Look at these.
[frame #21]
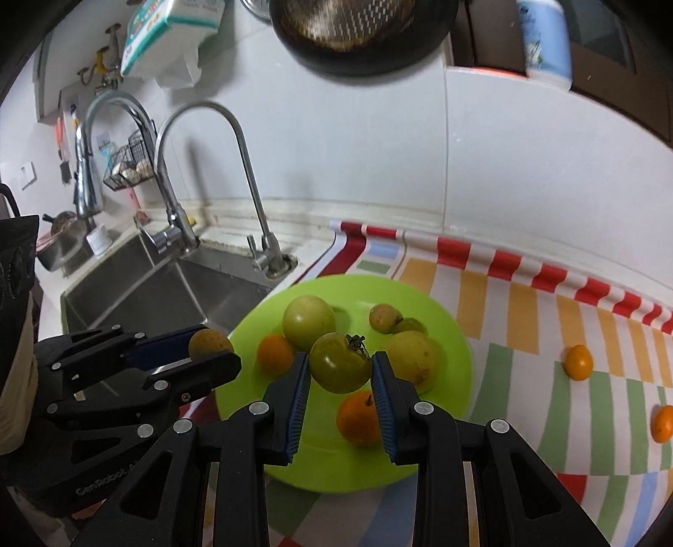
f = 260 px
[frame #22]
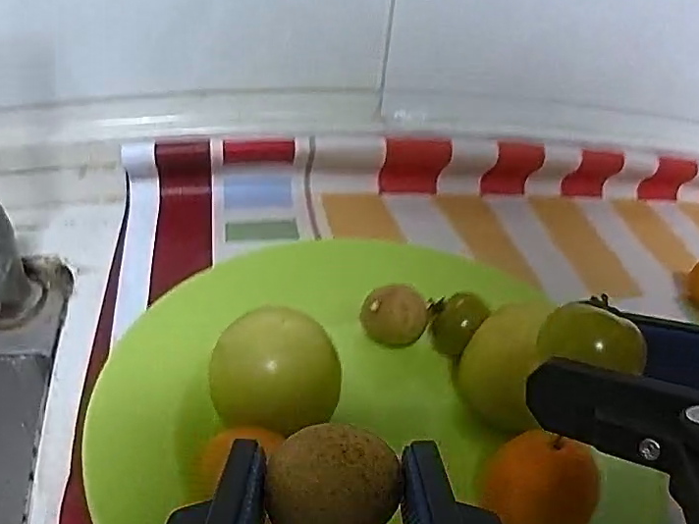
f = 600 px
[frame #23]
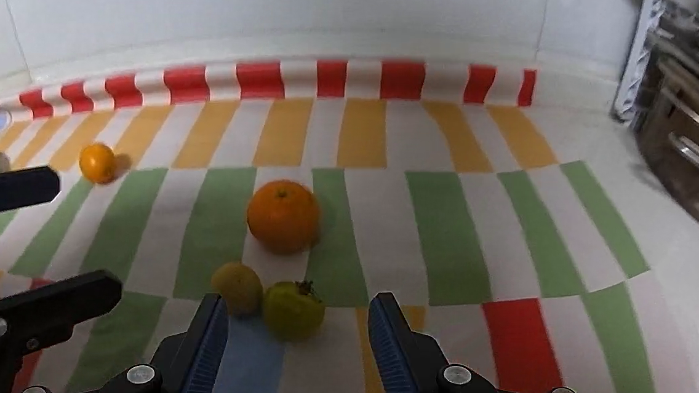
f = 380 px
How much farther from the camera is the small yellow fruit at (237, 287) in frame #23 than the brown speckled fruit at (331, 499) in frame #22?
73 mm.
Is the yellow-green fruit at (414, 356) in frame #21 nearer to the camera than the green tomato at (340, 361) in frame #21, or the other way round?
The green tomato.
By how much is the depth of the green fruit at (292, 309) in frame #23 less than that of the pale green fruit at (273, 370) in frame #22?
33 mm.
